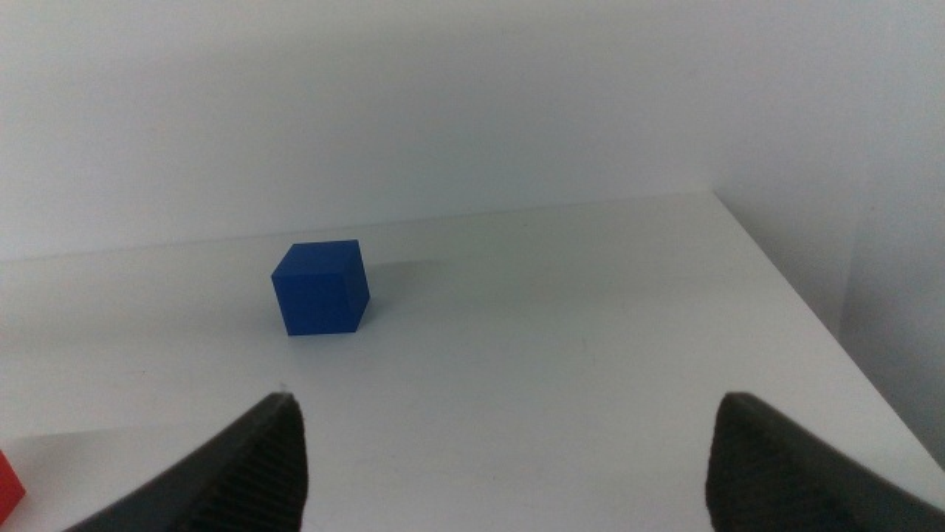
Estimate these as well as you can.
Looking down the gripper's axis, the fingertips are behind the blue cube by 0.33 m.
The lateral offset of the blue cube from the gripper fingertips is 0.11 m left.
